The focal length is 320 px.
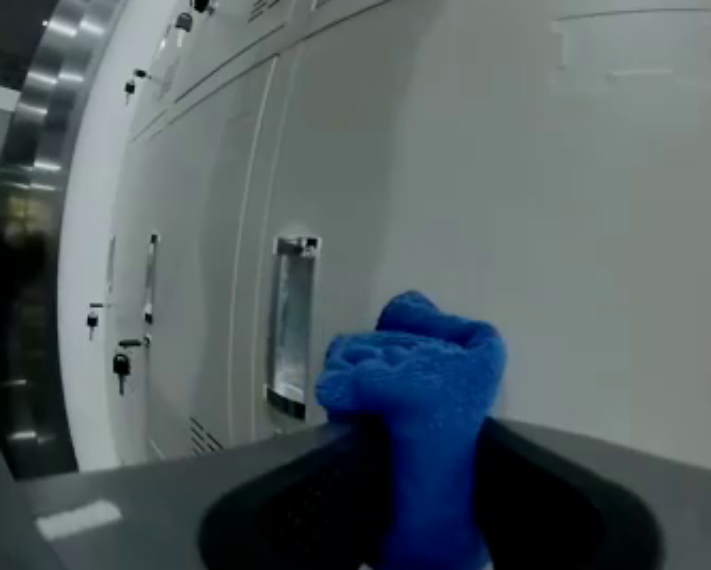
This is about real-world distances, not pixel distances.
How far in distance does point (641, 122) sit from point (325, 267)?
155mm

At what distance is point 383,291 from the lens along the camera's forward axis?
0.147 meters

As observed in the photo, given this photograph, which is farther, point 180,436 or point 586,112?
point 180,436

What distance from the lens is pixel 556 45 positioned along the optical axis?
0.301 ft

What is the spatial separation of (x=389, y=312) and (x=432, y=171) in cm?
6.3

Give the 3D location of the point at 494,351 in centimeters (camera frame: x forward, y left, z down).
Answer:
(10.0, -4.6, 2.3)

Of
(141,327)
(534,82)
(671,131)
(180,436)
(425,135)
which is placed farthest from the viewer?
(141,327)

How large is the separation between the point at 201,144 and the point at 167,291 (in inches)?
6.10

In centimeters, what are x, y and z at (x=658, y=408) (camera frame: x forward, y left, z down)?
(7.2, -9.5, 4.3)

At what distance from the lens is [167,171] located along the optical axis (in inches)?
14.39

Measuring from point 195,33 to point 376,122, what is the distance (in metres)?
0.454

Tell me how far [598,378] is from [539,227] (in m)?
0.058

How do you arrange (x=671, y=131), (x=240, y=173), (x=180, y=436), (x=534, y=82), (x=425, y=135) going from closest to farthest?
(x=671, y=131), (x=534, y=82), (x=425, y=135), (x=240, y=173), (x=180, y=436)

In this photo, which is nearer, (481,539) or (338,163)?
(481,539)

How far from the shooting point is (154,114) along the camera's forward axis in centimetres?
46.1

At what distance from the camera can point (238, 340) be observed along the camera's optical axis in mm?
232

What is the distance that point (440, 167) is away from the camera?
128 millimetres

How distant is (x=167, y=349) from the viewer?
1.101 ft

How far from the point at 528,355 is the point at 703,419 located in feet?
0.213

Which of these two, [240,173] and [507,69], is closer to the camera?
[507,69]

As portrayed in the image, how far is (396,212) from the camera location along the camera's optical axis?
0.143 metres

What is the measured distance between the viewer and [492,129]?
0.112m

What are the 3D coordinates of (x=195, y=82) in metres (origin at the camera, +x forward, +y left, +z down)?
(0.344, 0.205, -0.238)
